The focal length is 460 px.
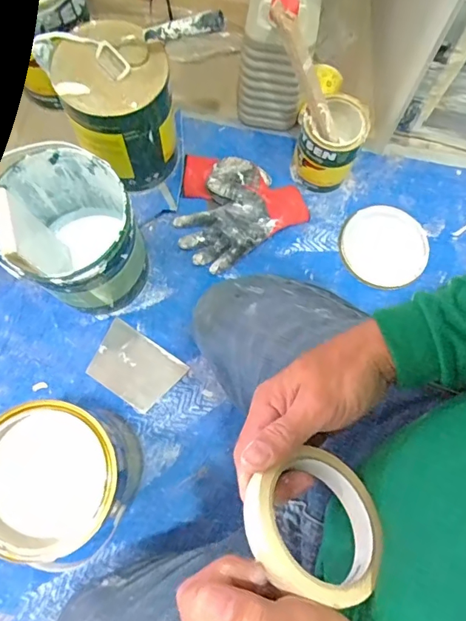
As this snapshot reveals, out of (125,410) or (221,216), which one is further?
(221,216)

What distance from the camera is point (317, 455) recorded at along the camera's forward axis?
1.064 ft

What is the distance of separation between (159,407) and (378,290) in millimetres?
413

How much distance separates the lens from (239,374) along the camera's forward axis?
1.816ft

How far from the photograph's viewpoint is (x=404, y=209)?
83.2 cm

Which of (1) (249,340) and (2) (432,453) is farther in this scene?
(1) (249,340)

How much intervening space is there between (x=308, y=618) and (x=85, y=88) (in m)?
0.651

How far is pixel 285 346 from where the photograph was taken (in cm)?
50.7

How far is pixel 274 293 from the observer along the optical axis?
57.9 cm

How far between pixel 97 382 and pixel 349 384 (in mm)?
505

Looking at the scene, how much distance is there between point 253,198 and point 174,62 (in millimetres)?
346

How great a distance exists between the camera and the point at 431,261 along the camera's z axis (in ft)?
2.630

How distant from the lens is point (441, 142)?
86.2 cm

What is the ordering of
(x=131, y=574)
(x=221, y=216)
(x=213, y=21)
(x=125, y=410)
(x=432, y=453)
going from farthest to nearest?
(x=221, y=216) → (x=125, y=410) → (x=213, y=21) → (x=131, y=574) → (x=432, y=453)

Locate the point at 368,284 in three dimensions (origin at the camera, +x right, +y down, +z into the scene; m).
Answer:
(0.232, -0.045, 0.785)

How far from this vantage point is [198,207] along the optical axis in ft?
2.599

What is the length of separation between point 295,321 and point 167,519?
14.41 inches

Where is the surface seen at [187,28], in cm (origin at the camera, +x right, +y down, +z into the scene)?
(-5.9, -36.6, 59.3)

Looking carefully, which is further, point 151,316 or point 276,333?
point 151,316

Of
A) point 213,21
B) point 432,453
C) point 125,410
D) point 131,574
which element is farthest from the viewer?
point 125,410

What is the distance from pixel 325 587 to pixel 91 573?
511 mm

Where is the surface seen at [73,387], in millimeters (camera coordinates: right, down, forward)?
(-250, 121, 715)

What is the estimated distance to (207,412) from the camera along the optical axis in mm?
716
